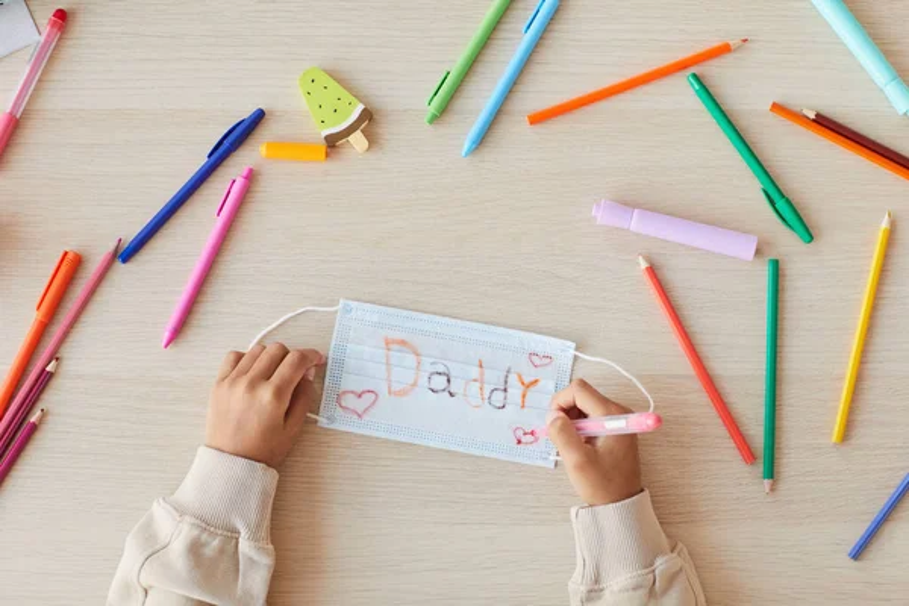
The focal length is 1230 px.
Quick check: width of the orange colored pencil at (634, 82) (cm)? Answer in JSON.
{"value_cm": 0.8}

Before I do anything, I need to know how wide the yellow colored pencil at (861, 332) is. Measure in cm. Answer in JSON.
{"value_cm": 0.7}

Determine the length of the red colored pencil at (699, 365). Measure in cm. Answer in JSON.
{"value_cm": 17.2}

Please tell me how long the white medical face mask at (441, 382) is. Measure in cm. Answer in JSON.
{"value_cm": 28.8}

